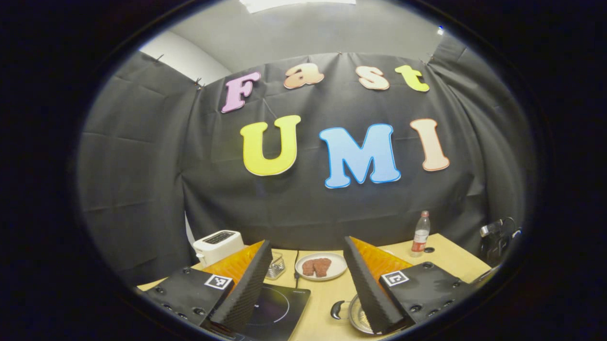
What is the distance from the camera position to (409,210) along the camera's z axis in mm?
607

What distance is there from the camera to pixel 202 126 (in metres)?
0.902

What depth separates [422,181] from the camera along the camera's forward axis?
605mm

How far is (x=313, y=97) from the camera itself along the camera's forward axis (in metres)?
0.783

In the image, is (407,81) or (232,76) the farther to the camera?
(232,76)

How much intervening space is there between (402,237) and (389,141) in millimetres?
565

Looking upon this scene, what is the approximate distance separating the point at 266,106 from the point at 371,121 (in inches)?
23.86

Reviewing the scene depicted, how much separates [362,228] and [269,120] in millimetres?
817

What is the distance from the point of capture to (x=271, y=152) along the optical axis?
792 mm

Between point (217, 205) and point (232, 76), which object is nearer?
point (217, 205)

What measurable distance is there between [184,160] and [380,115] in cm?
129.4

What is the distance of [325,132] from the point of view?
74.9 cm

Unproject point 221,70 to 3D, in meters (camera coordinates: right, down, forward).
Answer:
(-1.375, -1.939, 1.778)

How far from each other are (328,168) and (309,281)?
57.2 centimetres

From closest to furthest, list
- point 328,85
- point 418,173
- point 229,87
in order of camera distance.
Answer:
point 418,173, point 328,85, point 229,87

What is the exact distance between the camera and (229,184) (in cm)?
80.4

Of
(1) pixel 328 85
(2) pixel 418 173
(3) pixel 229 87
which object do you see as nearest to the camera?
(2) pixel 418 173

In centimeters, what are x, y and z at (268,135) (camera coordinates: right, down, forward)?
(-19.3, -21.7, 80.6)

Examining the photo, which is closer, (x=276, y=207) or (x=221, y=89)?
(x=276, y=207)

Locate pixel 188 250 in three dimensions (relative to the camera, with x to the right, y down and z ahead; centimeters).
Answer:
(-75.0, 59.0, 65.1)

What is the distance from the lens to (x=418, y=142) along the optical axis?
2.081 feet

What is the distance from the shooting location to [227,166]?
817 mm

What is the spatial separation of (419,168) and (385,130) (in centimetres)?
28.5
